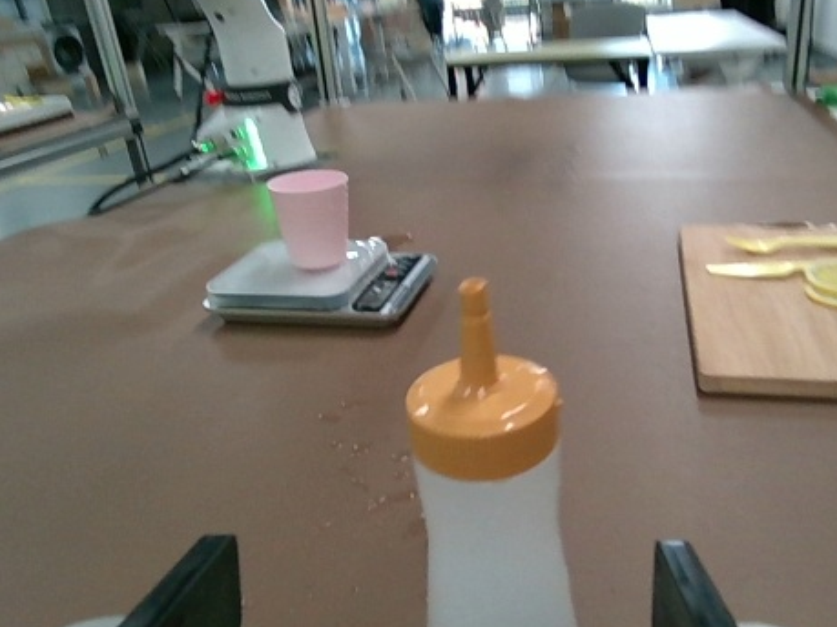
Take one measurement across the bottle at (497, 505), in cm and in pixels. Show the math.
True size ≈ 4.8 cm
Endpoints: (424, 510), (558, 501)
Apparent size = √((558 − 424)² + (510 − 501)²) = 134 px
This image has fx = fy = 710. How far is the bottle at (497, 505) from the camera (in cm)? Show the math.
Depth = focal length × true size ÷ apparent size = 710 × 4.8 ÷ 134 = 25.4 cm
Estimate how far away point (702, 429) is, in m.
0.483
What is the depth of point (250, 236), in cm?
91.7
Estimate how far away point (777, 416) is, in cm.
49.1
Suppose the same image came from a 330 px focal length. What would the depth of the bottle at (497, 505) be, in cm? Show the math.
Depth = focal length × true size ÷ apparent size = 330 × 4.8 ÷ 134 = 11.8 cm
